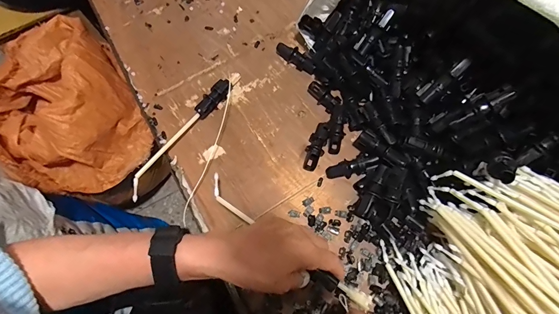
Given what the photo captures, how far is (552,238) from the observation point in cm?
31.2

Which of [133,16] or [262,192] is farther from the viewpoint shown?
[133,16]

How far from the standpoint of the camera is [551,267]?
306mm

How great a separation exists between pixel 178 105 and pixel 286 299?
301 mm

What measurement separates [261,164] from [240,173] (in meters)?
0.03

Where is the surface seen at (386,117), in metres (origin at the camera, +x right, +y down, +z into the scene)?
(0.134, -0.050, 0.405)

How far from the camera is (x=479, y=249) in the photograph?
0.33 metres

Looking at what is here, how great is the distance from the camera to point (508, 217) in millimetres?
329

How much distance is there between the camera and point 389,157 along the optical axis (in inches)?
15.58

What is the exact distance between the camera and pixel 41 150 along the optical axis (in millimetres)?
681

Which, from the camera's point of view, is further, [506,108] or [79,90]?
[79,90]

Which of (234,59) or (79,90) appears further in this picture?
(79,90)

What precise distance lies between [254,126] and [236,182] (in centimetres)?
8.5

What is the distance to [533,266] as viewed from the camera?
307 millimetres

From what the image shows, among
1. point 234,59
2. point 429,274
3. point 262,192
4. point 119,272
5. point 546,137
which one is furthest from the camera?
point 234,59

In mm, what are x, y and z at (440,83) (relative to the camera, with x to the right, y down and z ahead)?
(184, -84, 368)

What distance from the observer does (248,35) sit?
1.671 feet

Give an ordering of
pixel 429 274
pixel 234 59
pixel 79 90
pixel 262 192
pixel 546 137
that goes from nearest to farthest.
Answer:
pixel 546 137
pixel 429 274
pixel 262 192
pixel 234 59
pixel 79 90

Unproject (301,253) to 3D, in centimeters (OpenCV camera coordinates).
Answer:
(2.0, 9.0, 30.1)

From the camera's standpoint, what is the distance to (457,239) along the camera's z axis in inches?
13.45

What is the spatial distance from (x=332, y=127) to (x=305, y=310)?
0.23 metres

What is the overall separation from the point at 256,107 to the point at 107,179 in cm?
44.1

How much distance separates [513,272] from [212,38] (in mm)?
486
